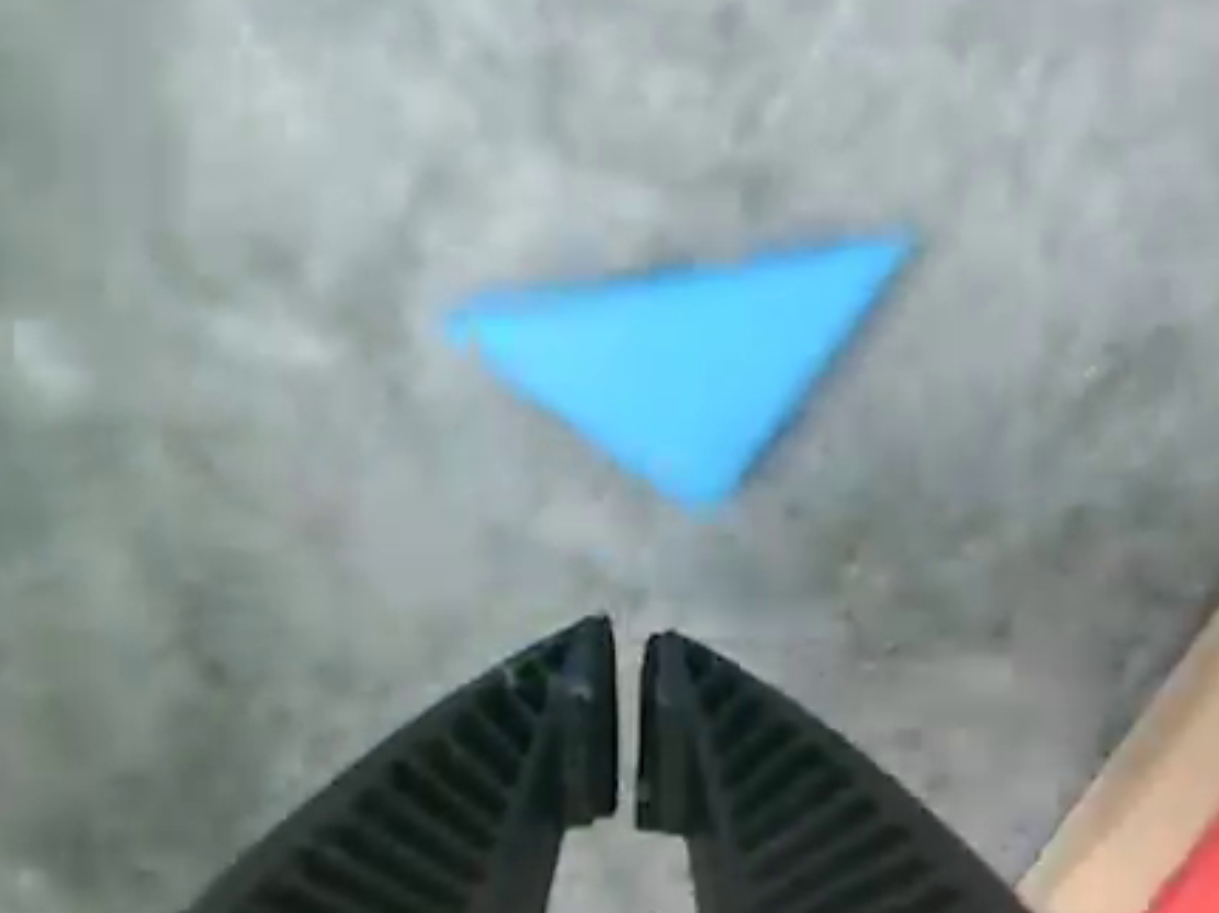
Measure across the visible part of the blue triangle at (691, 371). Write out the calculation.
Real span ≈ 2.6 cm
Opposite edges: (676, 267), (711, 500)
Span in the image = √((711 − 676)² + (500 − 267)²) = 236 px
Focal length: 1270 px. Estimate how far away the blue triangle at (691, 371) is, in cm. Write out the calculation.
Depth = focal length × real span / span in the image = 1270 × 2.6 / 236 = 14.0 cm
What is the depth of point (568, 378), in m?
0.139
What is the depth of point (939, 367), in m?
0.141
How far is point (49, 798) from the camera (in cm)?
15.6
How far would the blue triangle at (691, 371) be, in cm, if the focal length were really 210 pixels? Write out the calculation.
Depth = focal length × real span / span in the image = 210 × 2.6 / 236 = 2.3 cm
